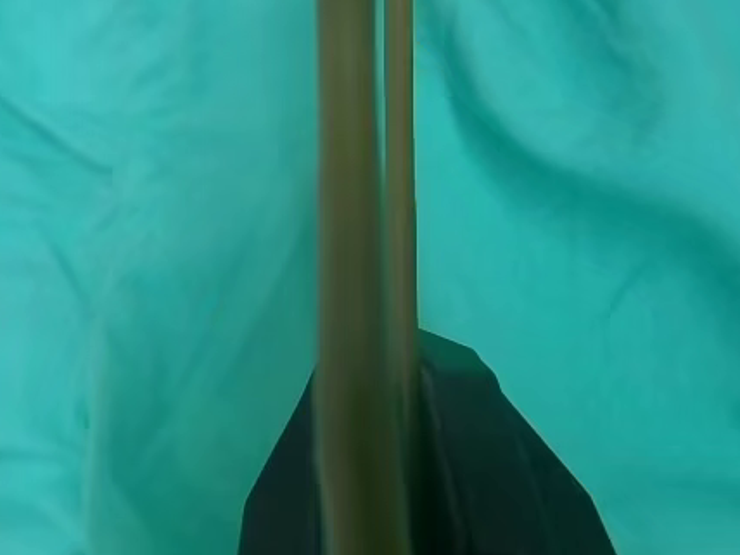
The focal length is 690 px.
Operator: Estimate depth: the point at (519, 197).
Robot: 5.5 in
Operator: i need the depth for the point at (289, 495)
Robot: 2.7 in
Operator: distance the point at (739, 523) and the point at (272, 493)
Robot: 3.9 in
